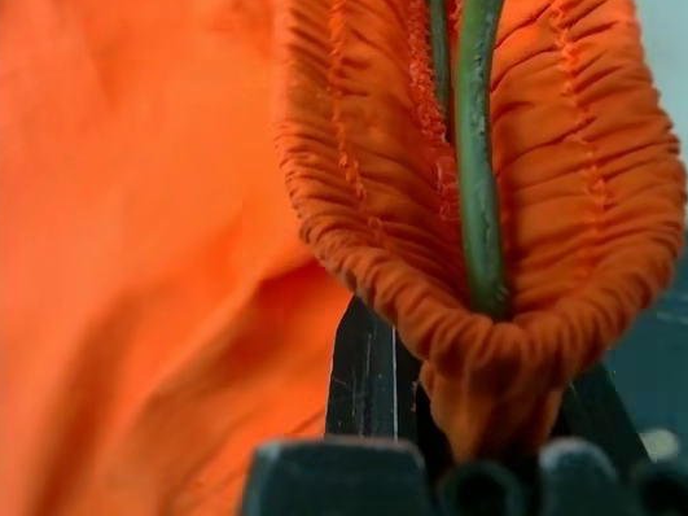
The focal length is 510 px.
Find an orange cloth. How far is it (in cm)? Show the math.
Position in the image: (587, 166)
Edge pixels: (297, 209), (657, 101)
Span in pixels = √((657 − 297)² + (209 − 101)²) = 376 px
Actual span ≈ 5.0 cm
Depth = focal length × actual span / span in pixels = 510 × 5.0 / 376 = 6.8 cm
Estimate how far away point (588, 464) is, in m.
0.049
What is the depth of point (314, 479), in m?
0.043
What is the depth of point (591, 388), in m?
0.065
